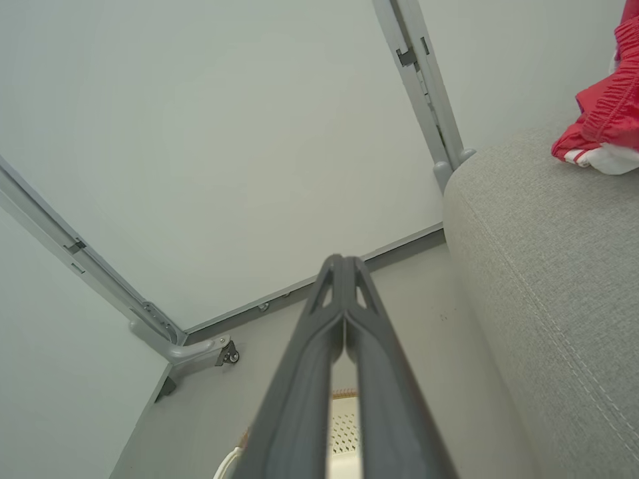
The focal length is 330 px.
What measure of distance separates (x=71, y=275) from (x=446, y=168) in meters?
0.973

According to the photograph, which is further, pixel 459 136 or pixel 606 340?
pixel 459 136

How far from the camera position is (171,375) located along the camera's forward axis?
3.451 feet

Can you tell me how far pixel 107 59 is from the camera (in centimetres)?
70.0

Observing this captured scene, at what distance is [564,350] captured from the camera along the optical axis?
0.747 feet

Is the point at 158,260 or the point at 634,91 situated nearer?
the point at 634,91

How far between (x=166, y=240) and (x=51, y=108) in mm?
405

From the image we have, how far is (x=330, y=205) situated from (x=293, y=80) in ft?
1.007

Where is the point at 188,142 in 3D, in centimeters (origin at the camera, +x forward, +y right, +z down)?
(78.8, -31.5, -23.4)

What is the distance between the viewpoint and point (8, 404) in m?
0.624

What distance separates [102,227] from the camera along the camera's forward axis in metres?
0.925

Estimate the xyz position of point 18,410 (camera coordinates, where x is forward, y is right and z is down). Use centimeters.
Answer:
(63.4, -59.5, 33.9)

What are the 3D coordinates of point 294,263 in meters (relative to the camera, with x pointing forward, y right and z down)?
(0.953, -0.074, 0.071)

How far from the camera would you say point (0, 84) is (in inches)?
28.77

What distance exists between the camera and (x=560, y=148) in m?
0.314

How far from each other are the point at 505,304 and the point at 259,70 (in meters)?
0.657

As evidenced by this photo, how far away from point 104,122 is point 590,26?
1.077m

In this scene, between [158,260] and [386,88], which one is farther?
[158,260]

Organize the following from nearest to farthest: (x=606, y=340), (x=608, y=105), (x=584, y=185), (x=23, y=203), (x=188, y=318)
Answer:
(x=606, y=340)
(x=608, y=105)
(x=584, y=185)
(x=23, y=203)
(x=188, y=318)

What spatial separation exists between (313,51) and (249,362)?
81.2 centimetres

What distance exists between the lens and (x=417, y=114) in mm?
726

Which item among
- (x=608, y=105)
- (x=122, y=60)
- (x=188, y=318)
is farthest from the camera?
(x=188, y=318)

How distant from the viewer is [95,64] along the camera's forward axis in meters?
0.705
